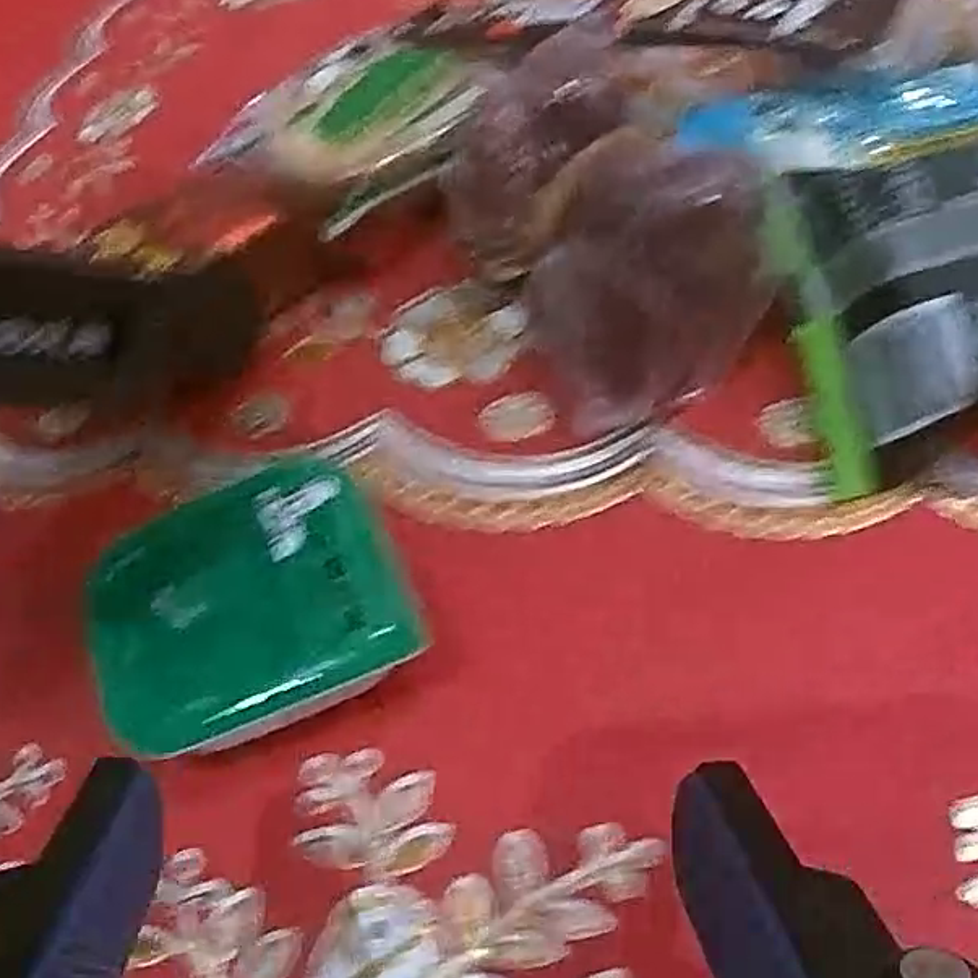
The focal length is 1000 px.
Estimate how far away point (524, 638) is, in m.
0.16
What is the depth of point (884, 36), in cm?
16.1
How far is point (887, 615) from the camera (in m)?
0.15
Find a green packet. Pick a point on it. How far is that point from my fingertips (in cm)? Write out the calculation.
Where the fingertips would meet: at (418, 792), depth ≈ 12.9 cm
Green packet: at (257, 607), depth ≈ 15.7 cm
Forward = object depth - fingertip depth = 15.7 - 12.9 = 2.8 cm
Right of the fingertips ≈ -2.5 cm
Down from the fingertips ≈ -2.2 cm
Distance = √(forward² + right² + down²) = √(2.8² + (-2.5)² + (-2.2)²) = 4.4 cm
